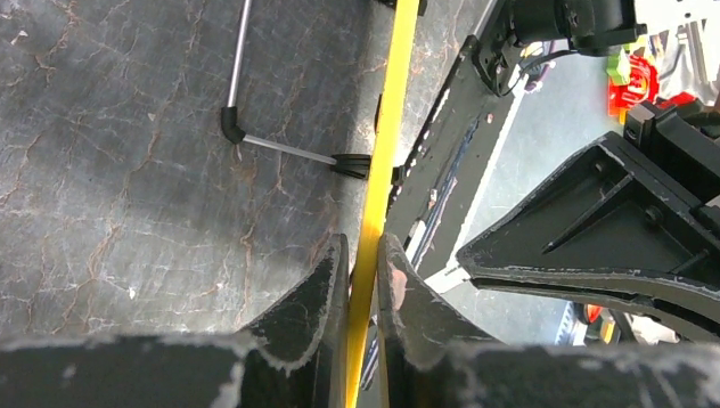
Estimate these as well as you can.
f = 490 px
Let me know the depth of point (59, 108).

25.8 centimetres

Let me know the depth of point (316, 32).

37.5 centimetres

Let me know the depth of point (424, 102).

48.2 centimetres

